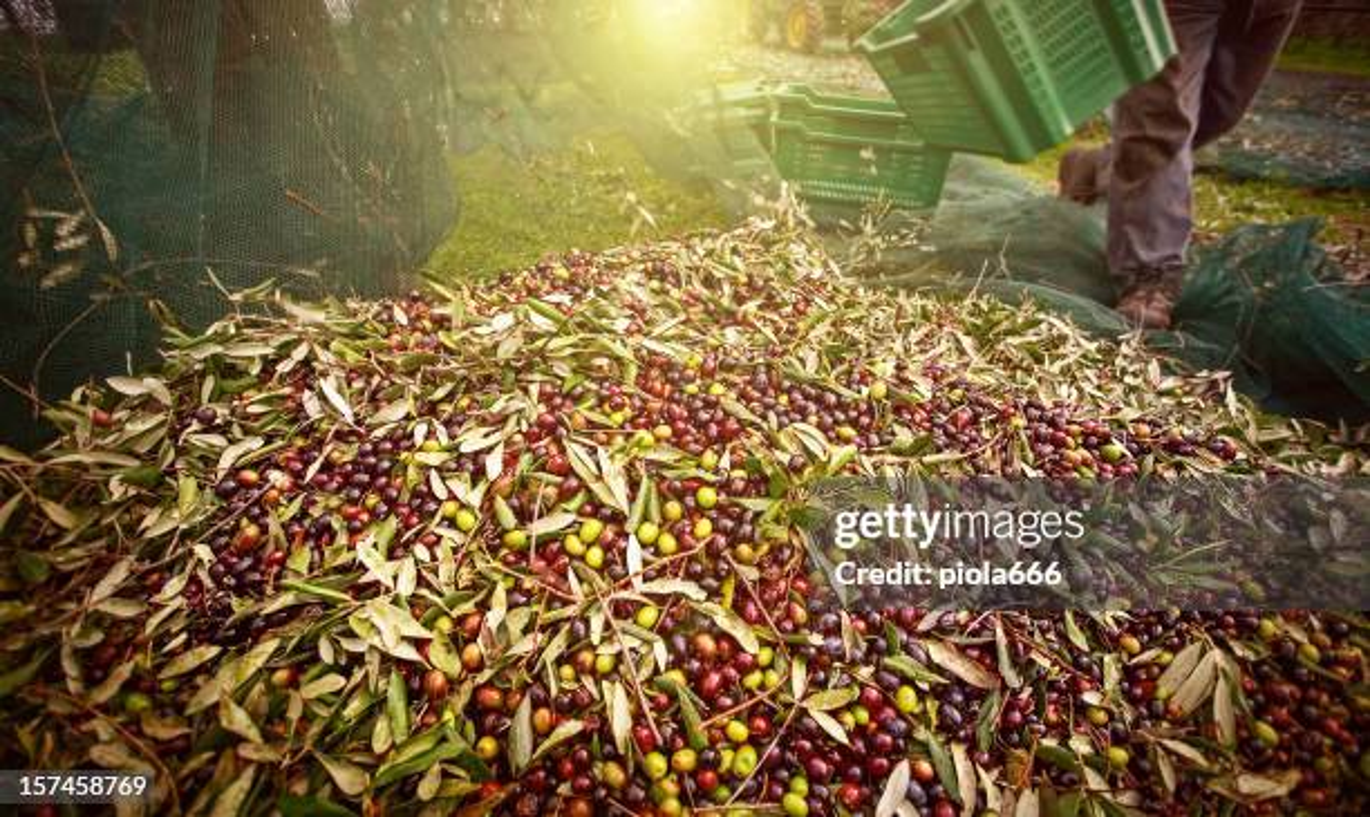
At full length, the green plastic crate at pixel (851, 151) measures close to 0.50 m.
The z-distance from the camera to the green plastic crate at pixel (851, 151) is 2.18 m.
